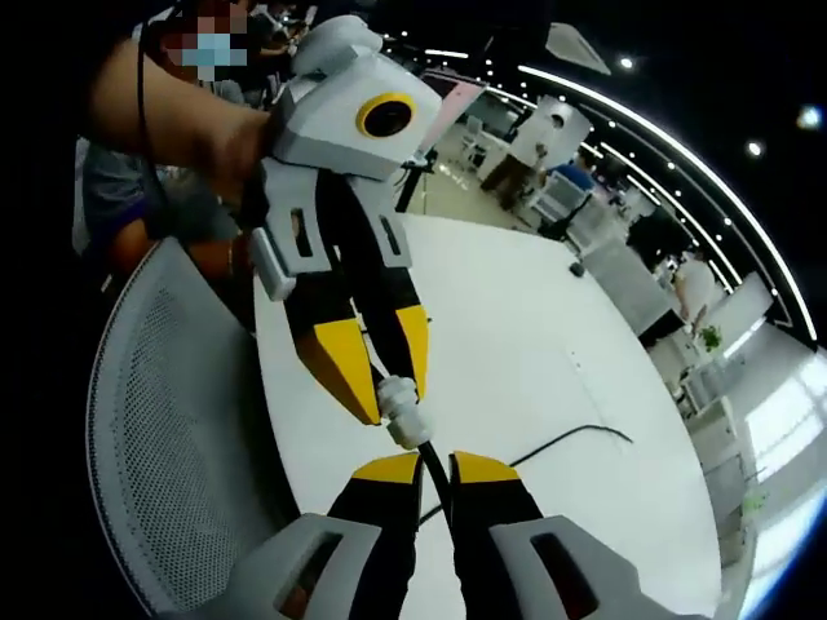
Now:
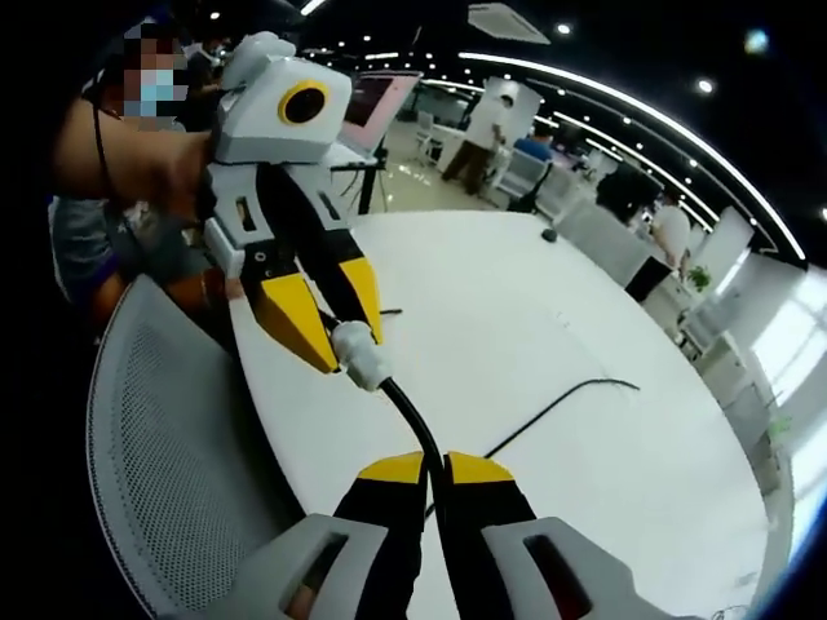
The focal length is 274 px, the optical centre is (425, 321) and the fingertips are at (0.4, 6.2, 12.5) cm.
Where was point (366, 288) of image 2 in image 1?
[419, 344]
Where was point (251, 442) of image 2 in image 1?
[255, 430]
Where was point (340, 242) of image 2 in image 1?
[398, 282]
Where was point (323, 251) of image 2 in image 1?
[381, 291]
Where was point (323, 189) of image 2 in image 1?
[386, 213]
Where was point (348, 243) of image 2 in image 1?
[406, 284]
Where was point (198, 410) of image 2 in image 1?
[207, 388]
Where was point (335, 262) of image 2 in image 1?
[392, 308]
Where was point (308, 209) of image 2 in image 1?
[368, 236]
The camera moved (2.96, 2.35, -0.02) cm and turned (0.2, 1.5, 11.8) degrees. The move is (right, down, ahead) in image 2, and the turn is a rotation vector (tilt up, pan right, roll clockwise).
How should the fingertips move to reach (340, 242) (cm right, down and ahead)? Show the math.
In image 1: (398, 282)
Lens distortion: too large to triangulate
Depth by eye ≈ 13.9 cm
Right of the camera ≈ -4.6 cm
Down from the camera ≈ -4.3 cm
From the fingertips = (right, down, depth) - fingertips = (-4.6, -4.3, 13.9) - (0.4, 6.2, 12.5) = (-5.0, -10.5, 1.4) cm
Would closing now pinch that exact spot? no
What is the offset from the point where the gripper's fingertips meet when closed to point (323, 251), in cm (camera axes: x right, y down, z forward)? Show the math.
In image 1: (381, 291)
Lens distortion: too large to triangulate
Depth by eye ≈ 13.5 cm
Right of the camera ≈ -5.4 cm
Down from the camera ≈ -3.7 cm
From the fingertips = (right, down, depth) - fingertips = (-5.4, -3.7, 13.5) - (0.4, 6.2, 12.5) = (-5.8, -9.9, 1.0) cm
Would closing now pinch that exact spot? no
